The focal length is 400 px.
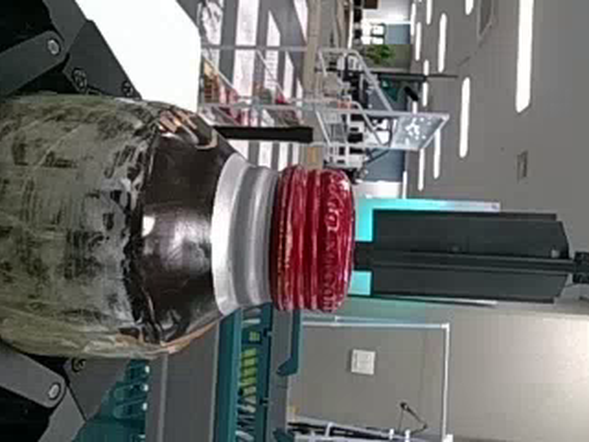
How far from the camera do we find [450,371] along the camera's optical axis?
2129 mm

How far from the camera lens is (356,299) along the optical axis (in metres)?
2.253

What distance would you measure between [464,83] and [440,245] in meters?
4.983

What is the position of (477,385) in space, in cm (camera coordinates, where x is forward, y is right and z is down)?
(209.9, 99.3, 89.2)

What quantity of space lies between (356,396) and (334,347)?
0.987 feet

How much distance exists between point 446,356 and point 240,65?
8.943 ft

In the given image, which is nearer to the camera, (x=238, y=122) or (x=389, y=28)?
(x=238, y=122)

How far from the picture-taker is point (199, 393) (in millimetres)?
271

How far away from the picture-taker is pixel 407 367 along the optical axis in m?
2.187

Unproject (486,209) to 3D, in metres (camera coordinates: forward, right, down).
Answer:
(2.021, 1.003, -0.063)

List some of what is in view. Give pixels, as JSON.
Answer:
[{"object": "crate", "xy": [256, 372]}, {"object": "red-capped bottle", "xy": [177, 236]}]

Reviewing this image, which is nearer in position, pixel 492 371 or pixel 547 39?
pixel 492 371

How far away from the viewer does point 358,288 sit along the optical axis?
2248 mm

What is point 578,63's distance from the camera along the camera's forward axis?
3111 millimetres

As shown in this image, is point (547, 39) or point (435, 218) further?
point (547, 39)

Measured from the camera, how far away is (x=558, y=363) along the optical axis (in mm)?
2034

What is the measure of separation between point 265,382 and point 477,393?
6.509 ft

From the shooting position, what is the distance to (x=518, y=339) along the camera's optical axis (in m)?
2.073
